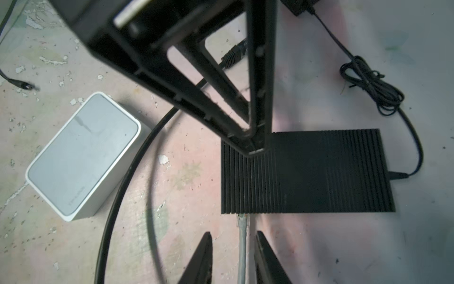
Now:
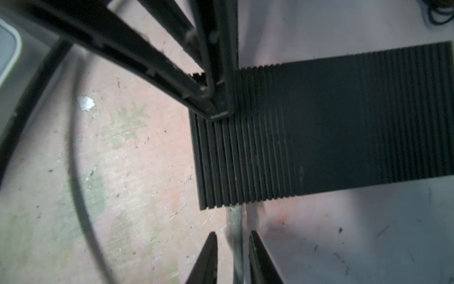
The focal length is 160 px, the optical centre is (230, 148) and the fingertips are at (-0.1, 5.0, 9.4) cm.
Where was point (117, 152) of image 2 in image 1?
[180, 192]
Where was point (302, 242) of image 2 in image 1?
[308, 268]
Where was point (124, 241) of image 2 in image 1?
[177, 257]
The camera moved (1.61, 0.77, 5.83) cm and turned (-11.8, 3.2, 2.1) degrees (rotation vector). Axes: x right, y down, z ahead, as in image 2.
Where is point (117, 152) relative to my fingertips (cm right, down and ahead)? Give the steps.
Match in image 1: (180, 192)
Lens distortion: small
With the camera's turn undone = (180, 192) rotated by (11.8, -3.2, -2.1) degrees = (173, 160)
Parallax in x = 173 - 117 = 56 px
Pixels from centre = 173 - 230 = -57 px
Depth = (focal length * move right - pixels from centre * move ahead) / parallax = (160 * 1.61 - (-57) * 5.83) / 56 = (257.6 - (-332.31)) / 56 = 589.91 / 56 = 10.5 cm
Right of the camera = (x - centre x) * depth / focal length = (117 - 230) * 10.5 / 160 = -7.4 cm
Down from the camera = (y - centre y) * depth / focal length = (152 - 148) * 10.5 / 160 = 0.3 cm
From the fingertips = (right, down, depth) - fingertips = (-7.4, 0.3, 10.5) - (-0.1, 5.0, 9.4) = (-7.3, -4.7, 1.1) cm
Would closing now pinch that exact spot? no
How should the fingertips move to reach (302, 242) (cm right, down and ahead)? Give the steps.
Match in image 1: (308, 268)
Lens distortion: small, but non-square pixels can throw off triangulation
Depth ~ 11.0 cm
Right of the camera ~ 4.9 cm
Down from the camera ~ 6.0 cm
From the fingertips = (right, down, depth) - fingertips = (4.9, 6.0, 11.0) - (-0.1, 5.0, 9.4) = (5.0, 1.0, 1.6) cm
Would closing now pinch that exact spot? no
